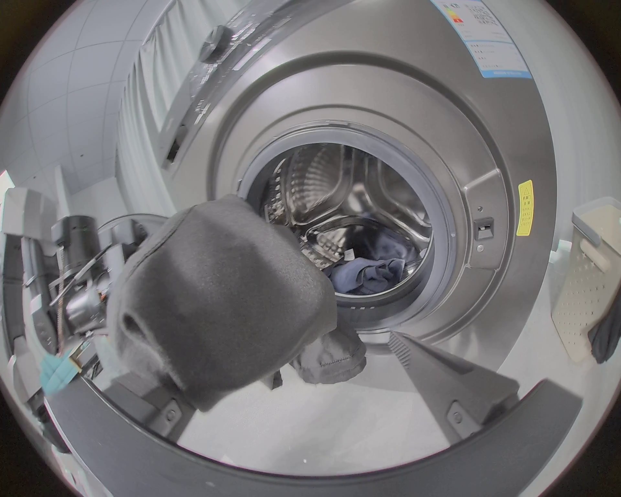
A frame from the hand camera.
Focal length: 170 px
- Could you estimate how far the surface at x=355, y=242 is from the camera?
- Approximately 57.3 centimetres.
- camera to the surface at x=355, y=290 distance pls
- Approximately 35.5 centimetres.
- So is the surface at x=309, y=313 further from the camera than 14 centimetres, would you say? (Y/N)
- N.
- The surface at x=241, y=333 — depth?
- The surface at x=241, y=333 sits about 6.2 centimetres away.
